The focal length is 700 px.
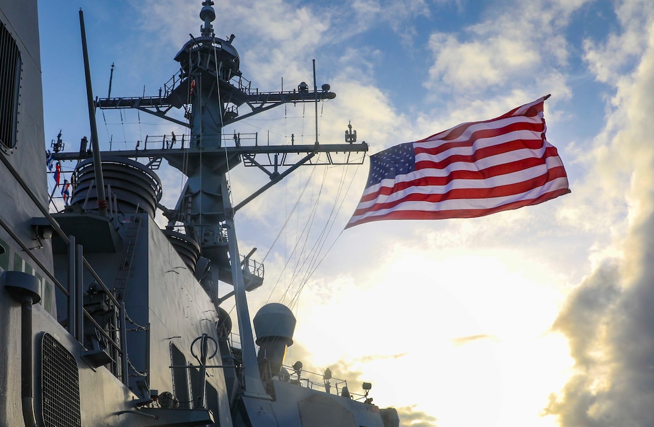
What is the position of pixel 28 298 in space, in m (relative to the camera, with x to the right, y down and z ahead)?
(-1.50, 0.43, 3.49)

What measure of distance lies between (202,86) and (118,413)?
17.0 metres

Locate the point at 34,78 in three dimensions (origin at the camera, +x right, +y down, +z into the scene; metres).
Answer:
(-2.19, -1.01, 5.25)

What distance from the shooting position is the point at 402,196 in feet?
34.2

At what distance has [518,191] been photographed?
33.6 feet

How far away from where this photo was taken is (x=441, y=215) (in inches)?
407

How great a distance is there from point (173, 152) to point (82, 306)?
49.7ft

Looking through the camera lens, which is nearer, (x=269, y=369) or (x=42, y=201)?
(x=42, y=201)

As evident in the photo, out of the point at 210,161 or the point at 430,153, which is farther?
the point at 210,161

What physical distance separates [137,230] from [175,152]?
11.4 m

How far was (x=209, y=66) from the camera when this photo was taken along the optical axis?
21.2 m

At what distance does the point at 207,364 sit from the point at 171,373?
197cm

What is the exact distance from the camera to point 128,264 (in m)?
8.13

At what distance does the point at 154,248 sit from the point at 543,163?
5621 millimetres

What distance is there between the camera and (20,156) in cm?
475

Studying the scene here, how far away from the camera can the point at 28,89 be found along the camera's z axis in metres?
5.11

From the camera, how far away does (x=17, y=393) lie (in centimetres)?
330

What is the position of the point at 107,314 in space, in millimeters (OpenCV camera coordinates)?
(-1971, 905, 6251)

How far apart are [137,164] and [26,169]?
16.9 feet

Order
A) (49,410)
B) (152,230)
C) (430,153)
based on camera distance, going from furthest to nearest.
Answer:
(430,153) > (152,230) > (49,410)

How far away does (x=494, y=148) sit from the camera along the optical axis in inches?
413

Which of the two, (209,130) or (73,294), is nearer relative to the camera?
(73,294)

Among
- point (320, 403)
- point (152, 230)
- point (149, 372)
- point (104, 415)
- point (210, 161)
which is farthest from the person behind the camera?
point (210, 161)
